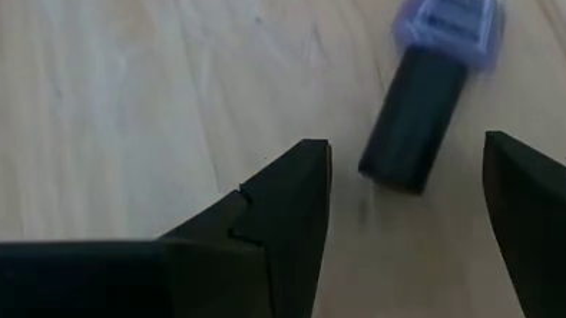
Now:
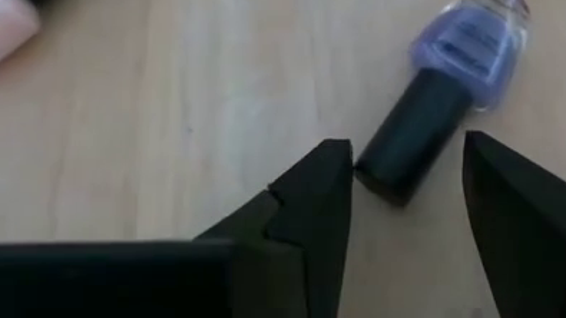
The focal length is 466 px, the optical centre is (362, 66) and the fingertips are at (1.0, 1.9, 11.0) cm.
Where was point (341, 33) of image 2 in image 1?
out of view
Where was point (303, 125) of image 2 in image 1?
[174, 69]
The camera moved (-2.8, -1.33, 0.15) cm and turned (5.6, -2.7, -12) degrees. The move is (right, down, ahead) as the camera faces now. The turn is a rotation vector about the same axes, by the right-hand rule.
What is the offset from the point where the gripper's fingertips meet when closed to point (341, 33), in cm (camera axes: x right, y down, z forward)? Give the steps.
In image 1: out of view, so can't triangulate
Depth by eye: about 13.3 cm
Right of the camera = (x - centre x) * depth / focal length = (341 - 362) * 13.3 / 466 = -0.6 cm
Down from the camera = (y - centre y) * depth / focal length = (33 - 66) * 13.3 / 466 = -0.9 cm
From the fingertips = (right, down, depth) - fingertips = (-0.6, -0.9, 13.3) - (1.0, 1.9, 11.0) = (-1.6, -2.8, 2.3) cm
Between the fingers? no
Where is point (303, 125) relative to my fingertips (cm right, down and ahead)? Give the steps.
In image 1: (174, 69)
Lens distortion: small
With the camera's turn undone = (174, 69) rotated by (-5.6, 2.7, 12) degrees = (197, 78)
Parallax in x = 197 - 303 = -106 px
Pixels from centre = 197 - 362 = -165 px
Depth = (focal length * move right - pixels from centre * move ahead) / parallax = (466 * (-2.8) - (-165) * 0.15) / (-106) = (-1304.8 - (-24.75)) / (-106) = -1280.05 / (-106) = 12.1 cm
Right of the camera = (x - centre x) * depth / focal length = (303 - 362) * 12.1 / 466 = -1.5 cm
Down from the camera = (y - centre y) * depth / focal length = (125 - 66) * 12.1 / 466 = 1.5 cm
From the fingertips = (right, down, depth) - fingertips = (-1.5, 1.5, 12.1) - (1.0, 1.9, 11.0) = (-2.5, -0.4, 1.1) cm
Between the fingers? maybe
